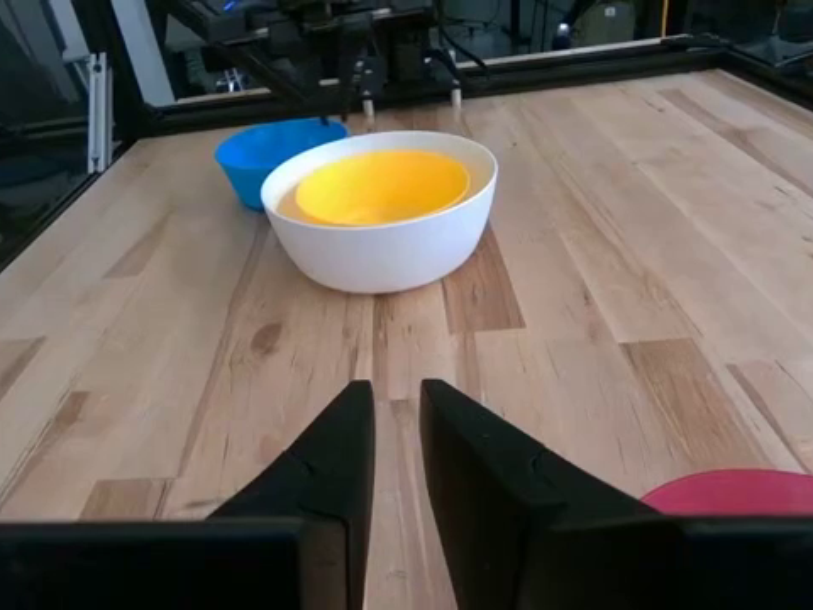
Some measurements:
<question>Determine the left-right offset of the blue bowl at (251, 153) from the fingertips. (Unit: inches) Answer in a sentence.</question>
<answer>The side-to-side move that centers the gripper on the blue bowl at (251, 153) is 3.9 inches to the left.</answer>
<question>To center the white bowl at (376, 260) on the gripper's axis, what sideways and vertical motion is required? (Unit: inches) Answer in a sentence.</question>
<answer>Move the gripper 0.3 inches to the right and 1.3 inches down.</answer>
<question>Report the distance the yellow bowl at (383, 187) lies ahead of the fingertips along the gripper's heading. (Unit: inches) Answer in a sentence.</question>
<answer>Ignoring sideways offset, the yellow bowl at (383, 187) is ahead of the fingertips along the gripper's axis by 12.8 inches.</answer>
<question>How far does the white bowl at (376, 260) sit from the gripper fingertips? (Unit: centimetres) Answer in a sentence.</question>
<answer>Right now, the white bowl at (376, 260) is 21.9 centimetres from the gripper tips.</answer>
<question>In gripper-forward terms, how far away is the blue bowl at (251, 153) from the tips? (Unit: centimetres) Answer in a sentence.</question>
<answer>For the fingertips to be even with the blue bowl at (251, 153), the arm must advance 43.5 centimetres.</answer>
